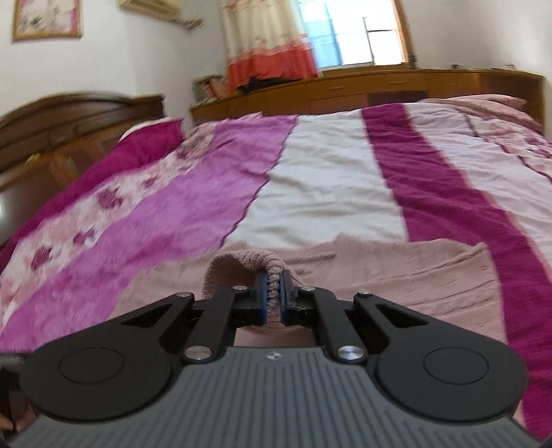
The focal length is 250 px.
A straight line from the orange curtain located at column 269, row 45 to the dark wooden headboard located at column 69, row 121 would be 195 cm long.
Between point column 329, row 37 and point column 428, row 91, the one lying at greater depth is point column 329, row 37.
From the viewpoint of this photo, the orange curtain located at column 269, row 45 is 216 cm away.
Measured from the camera, the cardigan located at column 397, row 276 is 25 cm away.
Looking through the camera, point column 235, row 226 is about 49 cm away.
Along the camera's viewing axis, the dark wooden headboard located at column 69, row 121 is 103 cm out.
The nearer to the camera, of point column 396, row 78 and point column 397, row 251, is point column 397, row 251.
